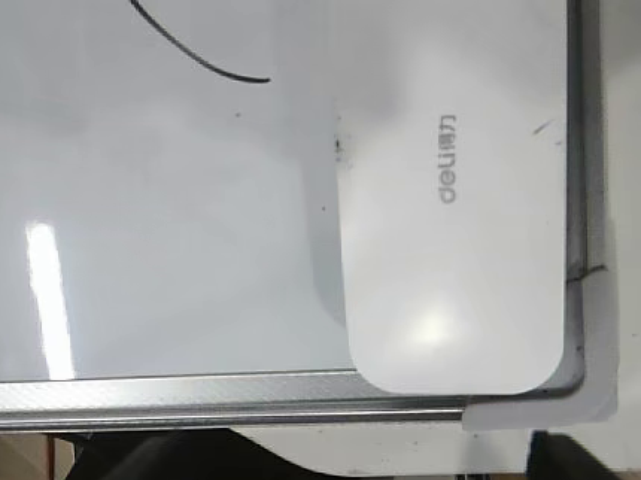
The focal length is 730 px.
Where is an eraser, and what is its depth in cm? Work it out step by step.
Location: (455, 224)
Endpoints: (339, 197), (565, 197)
Apparent span = 565 - 339 = 226 px
Real span: about 6.1 cm
Depth = focal length * real span / apparent span = 730 * 6.1 / 226 = 19.7 cm
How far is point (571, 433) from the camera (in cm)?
24.5
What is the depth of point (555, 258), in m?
0.197
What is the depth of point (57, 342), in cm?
26.1
